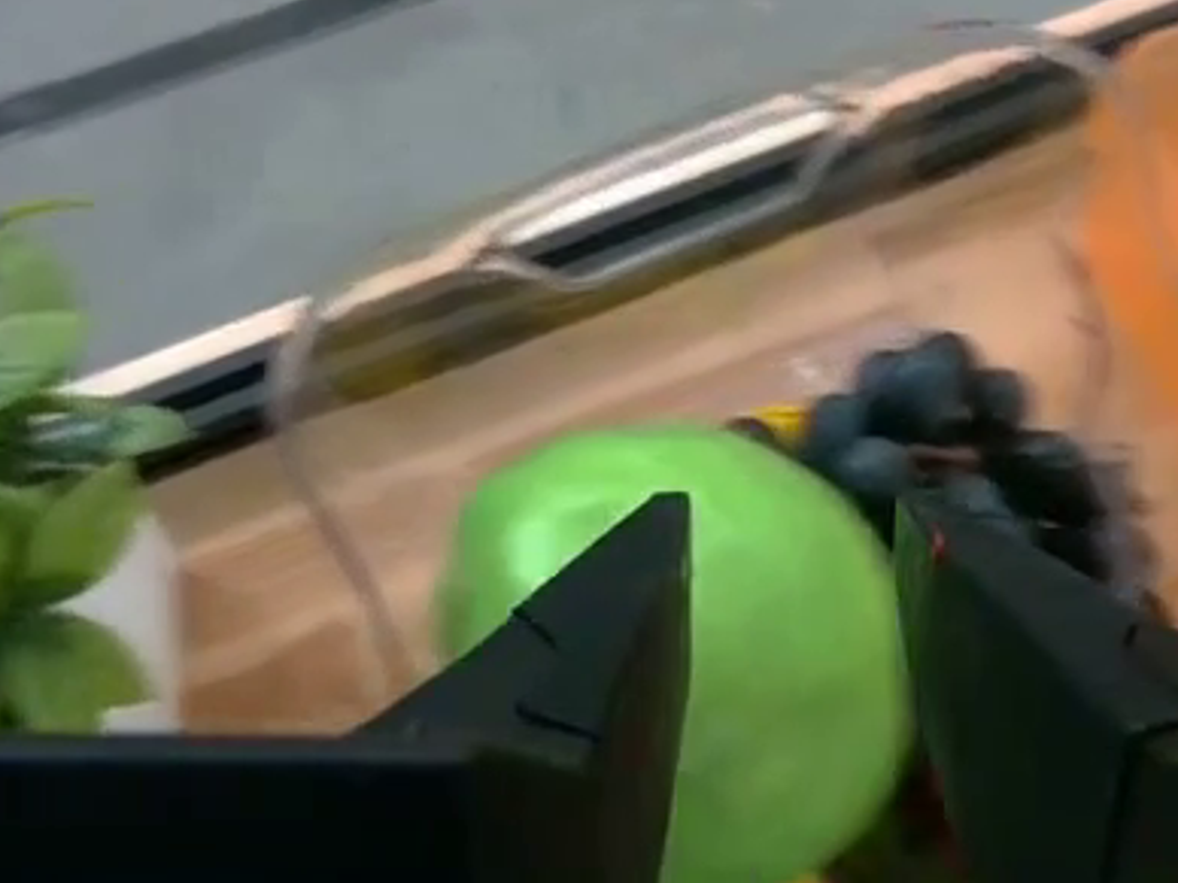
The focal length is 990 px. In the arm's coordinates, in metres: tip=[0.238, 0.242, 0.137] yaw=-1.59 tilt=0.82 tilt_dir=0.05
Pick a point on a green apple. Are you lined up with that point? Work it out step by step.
Green apple: pixel (800, 699)
Spot straight below the gripper: (796, 597)
Offset right in the image ≈ 0.000 m
Offset up in the image ≈ -0.013 m
Image right, in the arm's axes = (cos(yaw), sin(yaw)) = (cos(-1.59), sin(-1.59)) = (-0.019, -1.000)
Image up, in the arm's axes = (-sin(yaw), cos(yaw)) = (1.000, -0.019)
Move = offset right * image right + offset up * image up = 0.000 * (-0.019, -1.000) + (-0.013) * (1.000, -0.019) = (-0.013, 0.000) m
New position = tip + move = (0.238, 0.242) + (-0.013, 0.000) = (0.225, 0.242) m
Distance to move = sqrt((-0.013)^2 + 0.000^2) = 0.013 m
Lined up (within 0.02 m)? 0.013 < 0.02, so yes
